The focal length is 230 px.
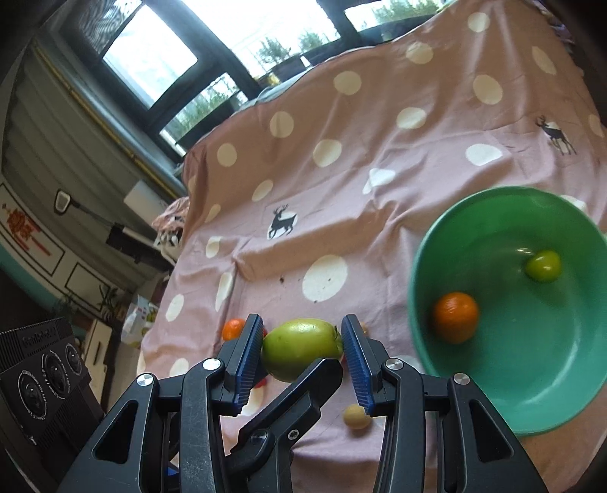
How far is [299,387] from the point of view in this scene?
0.269 ft

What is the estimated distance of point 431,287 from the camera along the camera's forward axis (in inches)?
7.12

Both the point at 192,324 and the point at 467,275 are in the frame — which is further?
the point at 192,324

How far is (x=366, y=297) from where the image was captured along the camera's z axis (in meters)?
0.259

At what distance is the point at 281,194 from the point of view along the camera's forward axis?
503mm

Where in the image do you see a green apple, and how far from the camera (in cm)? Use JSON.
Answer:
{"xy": [302, 347], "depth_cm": 10.6}

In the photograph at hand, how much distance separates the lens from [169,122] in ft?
3.470

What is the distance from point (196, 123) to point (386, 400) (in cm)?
150.1

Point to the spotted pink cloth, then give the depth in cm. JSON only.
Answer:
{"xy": [342, 159], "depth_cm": 43.5}

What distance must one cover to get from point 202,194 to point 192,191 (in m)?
0.035

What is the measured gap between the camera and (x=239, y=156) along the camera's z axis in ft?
1.932

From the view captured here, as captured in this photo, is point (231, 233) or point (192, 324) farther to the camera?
point (231, 233)

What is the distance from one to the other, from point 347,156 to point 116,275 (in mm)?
2300

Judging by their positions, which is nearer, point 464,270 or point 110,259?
point 464,270

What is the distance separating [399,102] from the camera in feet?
1.263

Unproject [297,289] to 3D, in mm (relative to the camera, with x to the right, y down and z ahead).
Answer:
(-8, 41, 328)

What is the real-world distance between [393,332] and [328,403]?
0.099m

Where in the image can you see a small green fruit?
[543,266]

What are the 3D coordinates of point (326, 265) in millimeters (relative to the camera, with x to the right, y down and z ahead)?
(32, 7, 324)

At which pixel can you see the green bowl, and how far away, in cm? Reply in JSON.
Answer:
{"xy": [425, 244], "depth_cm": 16.9}

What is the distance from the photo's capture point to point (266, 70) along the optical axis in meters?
0.918
